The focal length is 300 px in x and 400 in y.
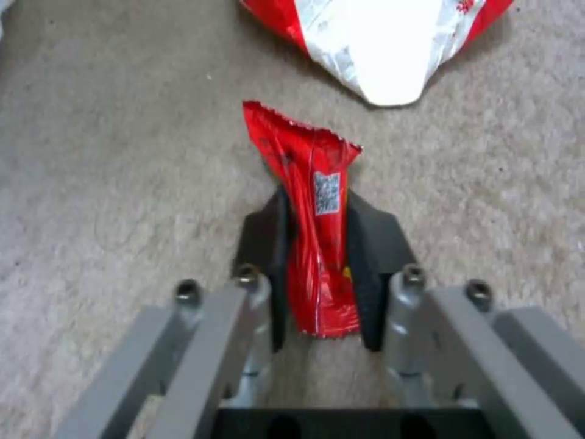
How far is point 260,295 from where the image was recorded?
0.270ft

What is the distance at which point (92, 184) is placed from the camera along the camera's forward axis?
14.4cm

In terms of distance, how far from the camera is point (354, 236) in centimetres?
10.5

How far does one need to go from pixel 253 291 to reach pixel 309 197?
40 millimetres

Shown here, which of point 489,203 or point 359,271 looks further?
point 489,203

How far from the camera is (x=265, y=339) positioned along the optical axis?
0.087m

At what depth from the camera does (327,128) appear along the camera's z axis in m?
0.152

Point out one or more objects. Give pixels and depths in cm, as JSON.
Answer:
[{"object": "red wrapper", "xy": [314, 207], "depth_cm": 11.1}, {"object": "crushed cup", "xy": [378, 42], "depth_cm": 14.8}]

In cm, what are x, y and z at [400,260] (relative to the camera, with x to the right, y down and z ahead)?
(3.2, 0.9, 8.8)

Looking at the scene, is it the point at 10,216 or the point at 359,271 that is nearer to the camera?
the point at 359,271

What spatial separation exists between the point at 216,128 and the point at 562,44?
19.6 centimetres

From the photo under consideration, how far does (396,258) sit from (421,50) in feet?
0.326

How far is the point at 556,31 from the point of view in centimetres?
16.9

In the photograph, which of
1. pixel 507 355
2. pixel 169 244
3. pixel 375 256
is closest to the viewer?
pixel 507 355

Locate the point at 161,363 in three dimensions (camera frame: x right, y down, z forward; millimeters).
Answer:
(-31, 25, 69)

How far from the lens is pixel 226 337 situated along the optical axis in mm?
65

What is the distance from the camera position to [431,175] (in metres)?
0.142
